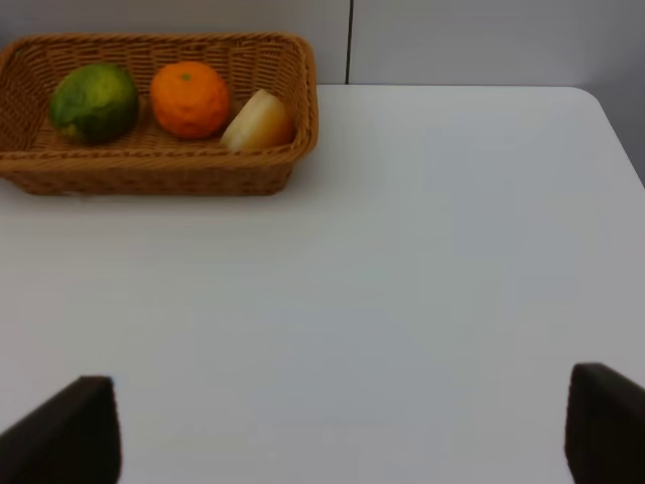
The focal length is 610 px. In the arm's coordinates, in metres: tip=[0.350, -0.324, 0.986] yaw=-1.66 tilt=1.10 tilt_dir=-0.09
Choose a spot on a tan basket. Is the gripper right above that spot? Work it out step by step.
Tan basket: at (152, 176)
Spot straight below the gripper: below the image
Error right in the image: about -0.144 m
Error up in the image: about 0.320 m
Image right, in the arm's axes = (cos(yaw), sin(yaw)) = (cos(-1.66), sin(-1.66)) = (-0.089, -0.996)
Image up, in the arm's axes = (-sin(yaw), cos(yaw)) = (0.996, -0.089)
Move = error right * image right + error up * image up = -0.144 * (-0.089, -0.996) + 0.320 * (0.996, -0.089) = (0.332, 0.115) m
Goal = tip + move = (0.350, -0.324) + (0.332, 0.115) = (0.682, -0.209) m
Distance to move = sqrt(0.332^2 + 0.115^2) = 0.351 m
Lined up (within 0.02 m)? 0.351 >= 0.02, so no
